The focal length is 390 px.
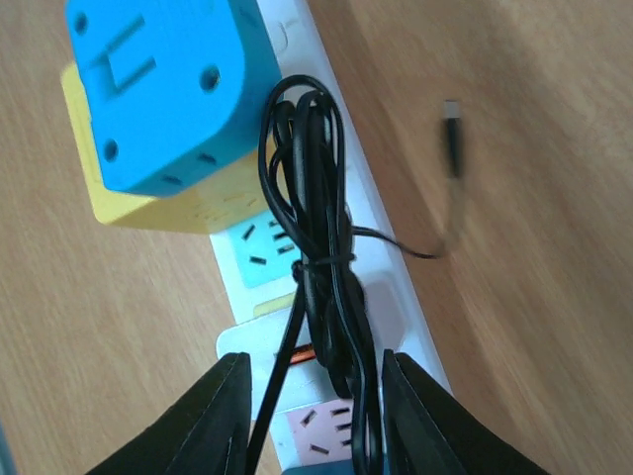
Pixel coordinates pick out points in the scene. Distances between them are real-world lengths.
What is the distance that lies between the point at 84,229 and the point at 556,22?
0.274m

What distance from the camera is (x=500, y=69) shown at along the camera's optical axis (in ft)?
0.557

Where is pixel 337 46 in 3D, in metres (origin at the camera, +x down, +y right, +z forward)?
(-0.094, 0.012, 0.194)

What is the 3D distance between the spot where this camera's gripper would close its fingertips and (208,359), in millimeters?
136

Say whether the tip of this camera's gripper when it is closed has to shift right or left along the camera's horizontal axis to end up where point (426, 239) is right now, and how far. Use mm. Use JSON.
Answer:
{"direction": "right", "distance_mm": 51}

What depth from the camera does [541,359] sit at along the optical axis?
6.39 inches

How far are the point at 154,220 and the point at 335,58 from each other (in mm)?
122

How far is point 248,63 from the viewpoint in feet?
0.275

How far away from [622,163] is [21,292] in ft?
1.131

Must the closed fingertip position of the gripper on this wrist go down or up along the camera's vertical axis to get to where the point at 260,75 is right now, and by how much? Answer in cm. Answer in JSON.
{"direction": "up", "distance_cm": 7.0}

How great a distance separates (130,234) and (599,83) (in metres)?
0.247

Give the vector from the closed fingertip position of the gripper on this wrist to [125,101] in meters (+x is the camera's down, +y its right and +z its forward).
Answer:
(-0.068, -0.048, 0.003)

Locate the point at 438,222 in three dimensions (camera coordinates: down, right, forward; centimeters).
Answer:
(-0.6, 5.7, 17.7)

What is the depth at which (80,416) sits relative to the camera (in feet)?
0.790

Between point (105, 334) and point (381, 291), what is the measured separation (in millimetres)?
178

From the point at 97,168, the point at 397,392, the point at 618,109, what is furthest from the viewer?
the point at 618,109

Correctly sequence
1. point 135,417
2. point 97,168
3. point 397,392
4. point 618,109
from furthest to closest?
1. point 135,417
2. point 618,109
3. point 97,168
4. point 397,392

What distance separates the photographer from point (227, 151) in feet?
0.313

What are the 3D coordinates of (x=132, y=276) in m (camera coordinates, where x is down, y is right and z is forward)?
(0.025, -0.108, 0.230)

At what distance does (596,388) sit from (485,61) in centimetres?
14.5

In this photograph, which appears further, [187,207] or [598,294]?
[598,294]

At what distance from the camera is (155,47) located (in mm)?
93

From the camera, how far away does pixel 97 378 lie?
23.7 centimetres

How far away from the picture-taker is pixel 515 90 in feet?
0.551

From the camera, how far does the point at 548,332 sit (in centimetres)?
16.2

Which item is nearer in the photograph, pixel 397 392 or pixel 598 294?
pixel 397 392

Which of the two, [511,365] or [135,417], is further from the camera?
[135,417]
